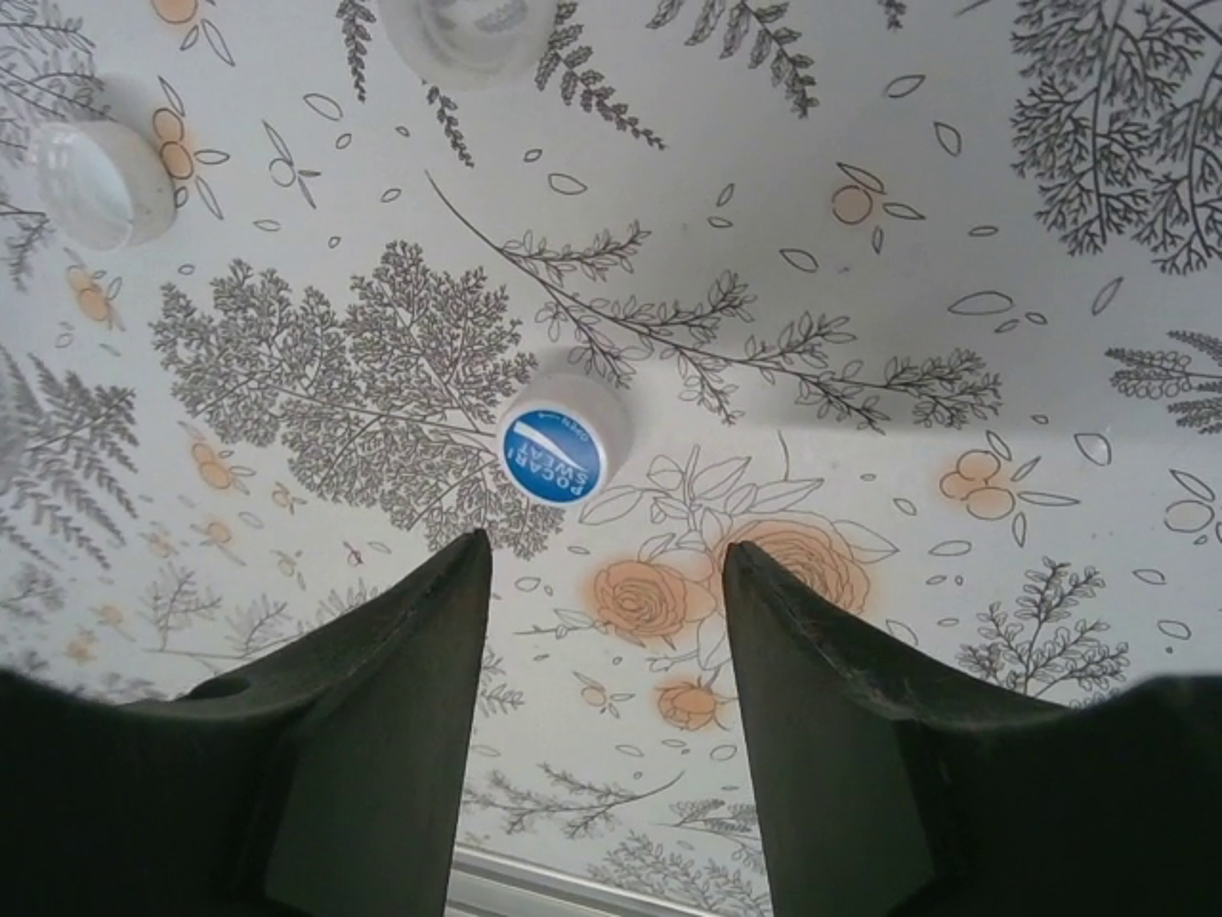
distance from camera to the blue-topped cap at <554, 440>: 17.3 cm
required jaw opening for the blue-topped cap at <554, 440>: 3.1 cm
point-to-point distance the white cap at <104, 182>–the blue-topped cap at <554, 440>: 13.0 cm
